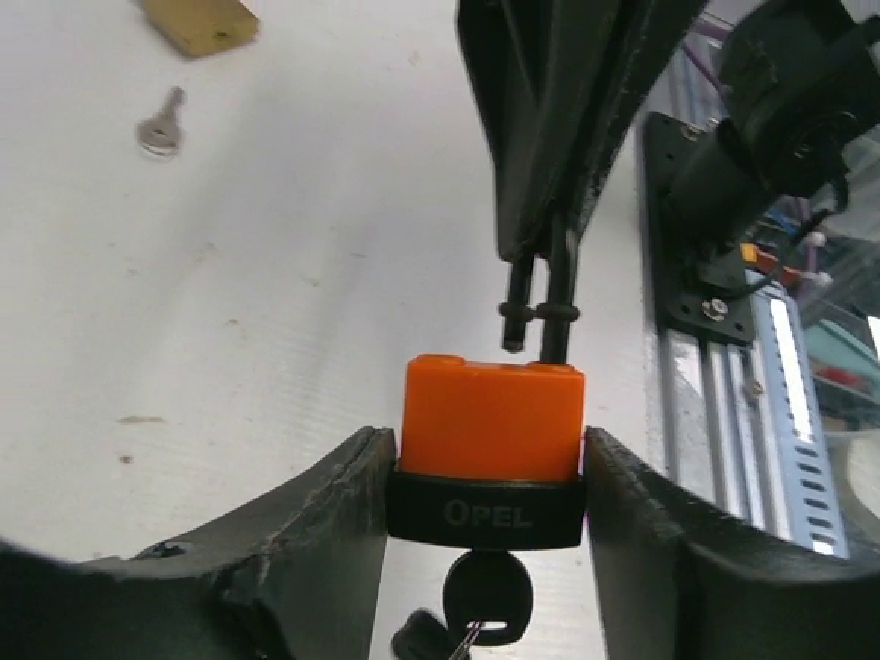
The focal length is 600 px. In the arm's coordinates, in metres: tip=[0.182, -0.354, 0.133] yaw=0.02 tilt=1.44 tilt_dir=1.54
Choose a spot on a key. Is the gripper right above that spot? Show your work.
Key: pixel (160, 135)
Where the gripper would land: (486, 442)
Gap right in the picture ~ -0.138 m
Gap up in the picture ~ 0.190 m
Picture right, in the arm's axes = (cos(yaw), sin(yaw)) = (cos(0.02), sin(0.02)) = (1.000, 0.020)
Picture up, in the arm's axes = (-sin(yaw), cos(yaw)) = (-0.020, 1.000)
Move = gap right * picture right + gap up * picture up = -0.138 * (1.000, 0.020) + 0.190 * (-0.020, 1.000) = (-0.142, 0.187) m
New position = tip + move = (0.182, -0.354) + (-0.142, 0.187) = (0.040, -0.167) m
Distance to move = sqrt((-0.142)**2 + 0.187**2) = 0.235 m
Lined up (within 0.02 m)? 0.235 >= 0.02, so no
